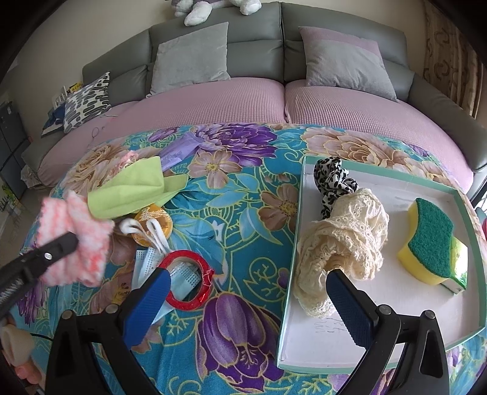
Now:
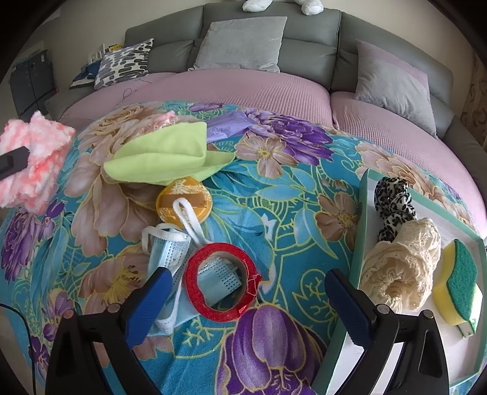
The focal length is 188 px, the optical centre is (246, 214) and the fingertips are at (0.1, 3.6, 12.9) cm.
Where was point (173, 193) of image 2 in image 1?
[142, 220]
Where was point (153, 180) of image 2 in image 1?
[127, 212]
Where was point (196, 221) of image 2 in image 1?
[163, 238]
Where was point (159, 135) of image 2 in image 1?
[124, 174]
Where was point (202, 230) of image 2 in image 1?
[168, 244]
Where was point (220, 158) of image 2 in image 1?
[175, 183]
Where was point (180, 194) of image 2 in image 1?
[147, 219]
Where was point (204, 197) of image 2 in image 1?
[165, 219]
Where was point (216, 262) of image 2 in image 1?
[180, 266]
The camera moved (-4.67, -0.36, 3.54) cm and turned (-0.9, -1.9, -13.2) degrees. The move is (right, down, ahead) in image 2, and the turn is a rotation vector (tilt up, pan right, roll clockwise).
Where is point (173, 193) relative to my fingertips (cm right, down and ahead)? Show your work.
Same point in image 1: (142, 220)
Lens distortion: too large to triangulate
Depth ≈ 16.0 cm
Right of the camera ≈ -6.6 cm
Down from the camera ≈ -1.9 cm
Offset = (right, down, depth) - fingertips = (-6.6, -1.9, 16.0) - (0.1, 3.6, 12.9) = (-6.7, -5.5, 3.1) cm
Between the fingers? no
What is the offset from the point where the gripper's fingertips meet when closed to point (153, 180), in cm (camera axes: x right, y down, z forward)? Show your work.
Same point in image 1: (127, 212)
Lens distortion: too large to triangulate
Depth ≈ 14.4 cm
Right of the camera ≈ -7.9 cm
Down from the camera ≈ -3.0 cm
Offset = (right, down, depth) - fingertips = (-7.9, -3.0, 14.4) - (0.1, 3.6, 12.9) = (-8.0, -6.6, 1.5) cm
Between the fingers? no
